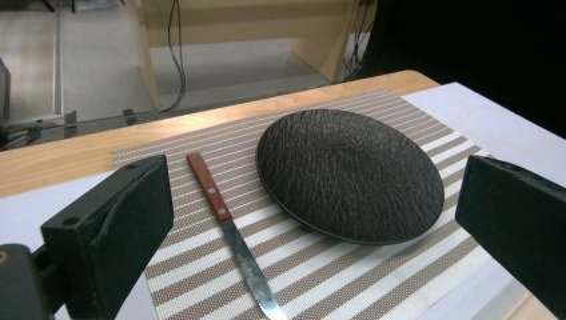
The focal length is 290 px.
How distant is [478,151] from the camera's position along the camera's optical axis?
0.410 m

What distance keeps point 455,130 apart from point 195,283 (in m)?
0.430

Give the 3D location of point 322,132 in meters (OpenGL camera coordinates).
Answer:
(0.052, 0.034, -0.372)

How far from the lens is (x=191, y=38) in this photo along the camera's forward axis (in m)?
1.409

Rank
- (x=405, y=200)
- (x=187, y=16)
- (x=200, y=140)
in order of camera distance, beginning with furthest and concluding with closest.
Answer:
(x=187, y=16)
(x=200, y=140)
(x=405, y=200)

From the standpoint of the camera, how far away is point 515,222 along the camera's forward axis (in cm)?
7.3

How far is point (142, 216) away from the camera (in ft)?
0.242

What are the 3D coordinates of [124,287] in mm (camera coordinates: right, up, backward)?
(-36, -29, -66)

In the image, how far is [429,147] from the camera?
40.3 centimetres

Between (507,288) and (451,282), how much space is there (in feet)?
0.169

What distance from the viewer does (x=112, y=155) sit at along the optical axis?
12.63 inches

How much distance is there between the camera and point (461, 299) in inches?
9.62

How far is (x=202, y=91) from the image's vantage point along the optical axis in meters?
1.674

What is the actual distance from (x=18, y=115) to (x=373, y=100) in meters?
1.688

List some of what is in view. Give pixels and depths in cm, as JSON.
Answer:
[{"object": "dark textured plate", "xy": [350, 174], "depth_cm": 33.2}, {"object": "striped placemat", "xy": [374, 267], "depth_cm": 25.7}, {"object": "knife", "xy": [231, 234], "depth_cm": 26.0}]

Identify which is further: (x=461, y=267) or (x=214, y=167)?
(x=214, y=167)

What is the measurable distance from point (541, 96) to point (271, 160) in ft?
3.023

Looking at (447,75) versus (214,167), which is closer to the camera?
(214,167)
